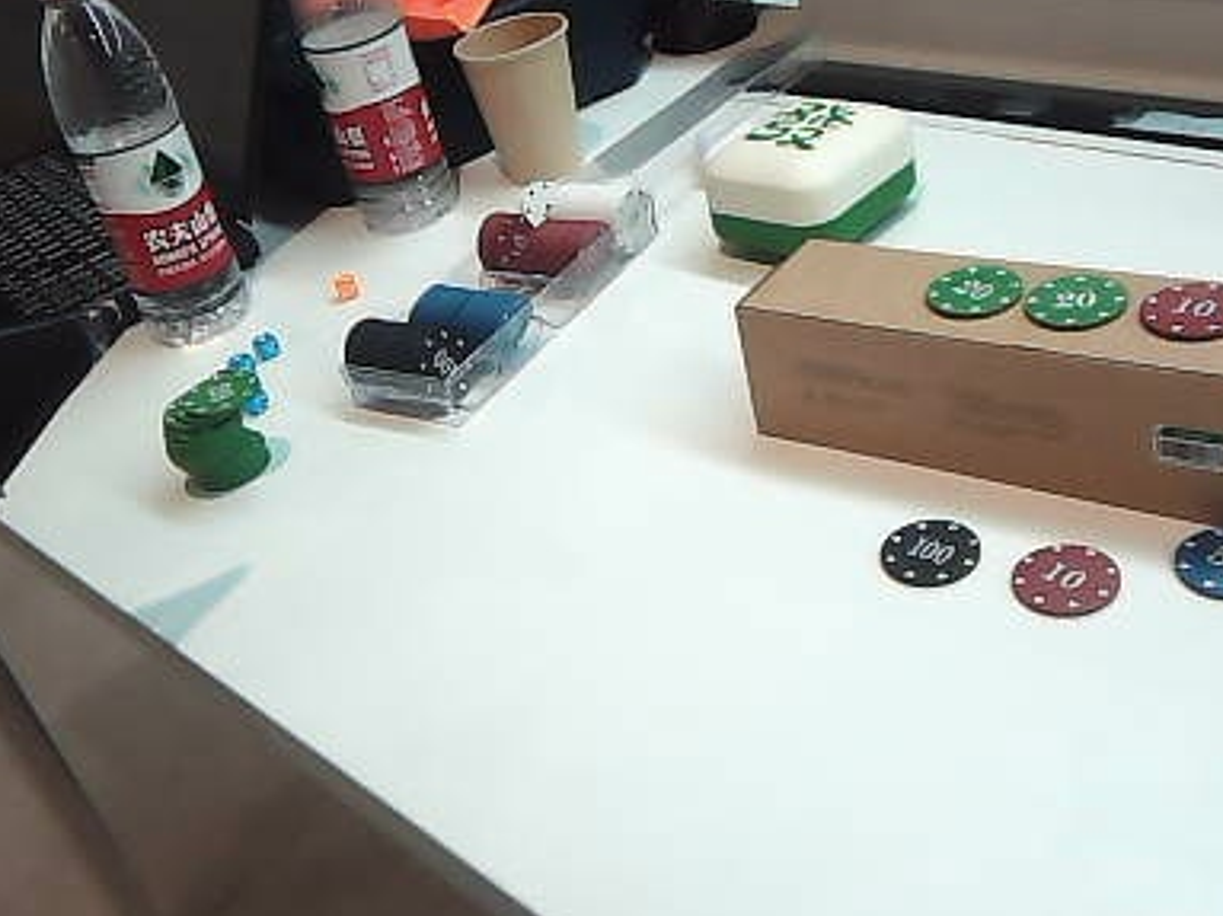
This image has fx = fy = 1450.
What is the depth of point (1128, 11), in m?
0.876
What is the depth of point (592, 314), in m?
0.793
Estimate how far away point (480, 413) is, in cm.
73.2
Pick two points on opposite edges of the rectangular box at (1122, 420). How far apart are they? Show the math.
True size ≈ 9.0 cm
Opposite edges: (1110, 502), (1145, 275)
Size in the image = √((1145 − 1110)² + (502 − 275)²) = 230 px
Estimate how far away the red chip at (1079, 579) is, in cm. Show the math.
True size ≈ 3.7 cm
Opposite edges: (1013, 579), (1119, 579)
Size in the image = 1119 − 1013 = 106 px
Depth = focal length × true size ÷ size in the image = 1450 × 3.7 ÷ 106 = 50.6 cm
